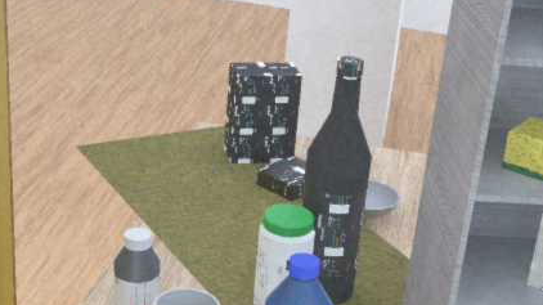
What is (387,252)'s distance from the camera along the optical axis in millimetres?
1352

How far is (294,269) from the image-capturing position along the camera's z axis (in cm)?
96.3

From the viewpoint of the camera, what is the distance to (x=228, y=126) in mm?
1590

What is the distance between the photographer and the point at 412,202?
1.50 m

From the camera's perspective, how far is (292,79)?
1.54 m

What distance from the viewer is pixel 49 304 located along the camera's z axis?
2264 millimetres
